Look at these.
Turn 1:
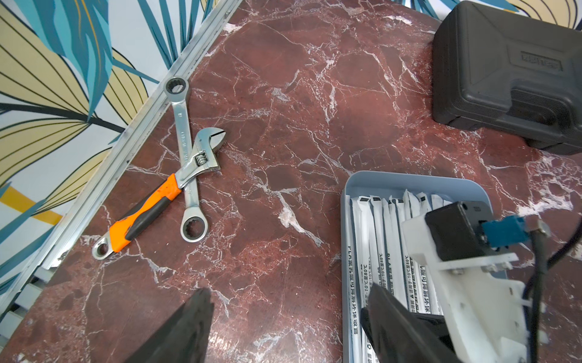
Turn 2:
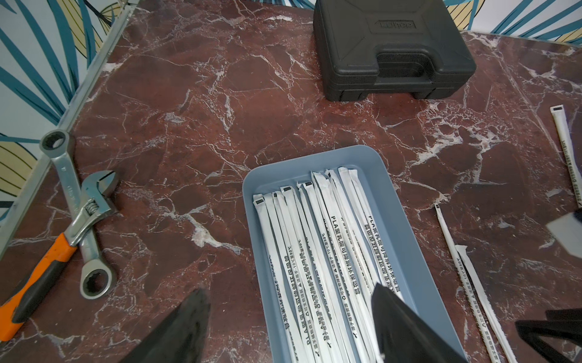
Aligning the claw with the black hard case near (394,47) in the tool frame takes 6.3 inches right and 4.6 inches up.
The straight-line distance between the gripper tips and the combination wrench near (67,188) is 13.3 inches.
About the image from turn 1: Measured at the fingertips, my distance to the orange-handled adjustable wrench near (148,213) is 9.0 inches.
